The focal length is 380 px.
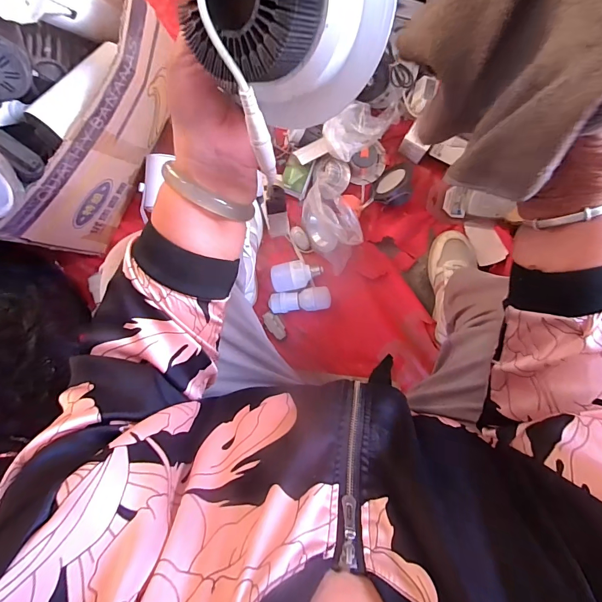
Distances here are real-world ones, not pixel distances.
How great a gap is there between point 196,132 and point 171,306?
5.03 inches

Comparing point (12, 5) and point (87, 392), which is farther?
point (12, 5)

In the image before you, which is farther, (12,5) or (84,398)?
(12,5)

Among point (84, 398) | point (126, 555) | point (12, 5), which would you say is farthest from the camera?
point (12, 5)

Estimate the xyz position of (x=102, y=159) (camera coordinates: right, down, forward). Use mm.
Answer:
(-336, -239, 642)

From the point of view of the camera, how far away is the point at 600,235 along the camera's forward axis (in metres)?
0.252

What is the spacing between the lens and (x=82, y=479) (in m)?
0.202

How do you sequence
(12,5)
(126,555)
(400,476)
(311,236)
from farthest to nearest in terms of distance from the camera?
(311,236) > (12,5) > (400,476) > (126,555)

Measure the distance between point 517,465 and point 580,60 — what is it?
249mm

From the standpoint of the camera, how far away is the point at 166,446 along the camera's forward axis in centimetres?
24.3

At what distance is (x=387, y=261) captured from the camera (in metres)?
0.806

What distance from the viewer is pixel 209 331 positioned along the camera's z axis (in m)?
0.332

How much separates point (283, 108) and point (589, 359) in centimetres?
27.6

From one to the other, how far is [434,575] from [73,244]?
2.578 feet

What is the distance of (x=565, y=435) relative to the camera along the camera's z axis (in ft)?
0.874

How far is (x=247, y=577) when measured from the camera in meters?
0.180

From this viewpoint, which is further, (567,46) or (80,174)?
(80,174)

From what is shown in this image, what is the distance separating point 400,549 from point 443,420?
142mm

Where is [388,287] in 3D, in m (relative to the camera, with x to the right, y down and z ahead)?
(0.187, -0.030, 0.810)

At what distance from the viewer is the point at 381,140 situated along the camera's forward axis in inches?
31.25

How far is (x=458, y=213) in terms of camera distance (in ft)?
2.588

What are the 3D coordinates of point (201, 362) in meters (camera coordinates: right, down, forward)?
(-0.087, 0.054, 0.331)

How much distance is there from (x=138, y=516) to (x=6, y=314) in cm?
70.9
